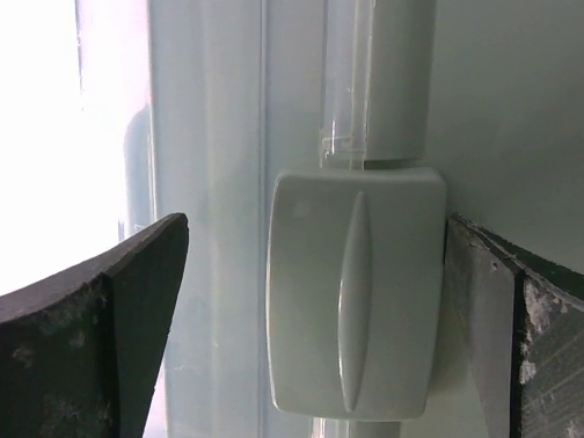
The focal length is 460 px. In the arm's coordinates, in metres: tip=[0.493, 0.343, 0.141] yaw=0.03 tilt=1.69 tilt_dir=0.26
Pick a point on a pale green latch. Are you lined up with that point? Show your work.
Pale green latch: pixel (356, 319)
Going straight down, the gripper lands at: (411, 234)
Gap right in the image ≈ -0.028 m
Gap up in the image ≈ 0.010 m (measured parallel to the ground, though from here the point appears below the landing spot)
Image right, in the arm's axes = (cos(yaw), sin(yaw)) = (cos(0.03), sin(0.03)) = (1.000, 0.030)
Image up, in the arm's axes = (-sin(yaw), cos(yaw)) = (-0.030, 1.000)
Move = gap right × image right + gap up × image up = -0.028 × (1.000, 0.030) + 0.010 × (-0.030, 1.000) = (-0.028, 0.009) m
New position = tip + move = (0.493, 0.343) + (-0.028, 0.009) = (0.465, 0.352) m
Distance to move = √((-0.028)² + 0.009²) = 0.029 m
Lined up (within 0.02 m)? 0.029 ≥ 0.02, so no
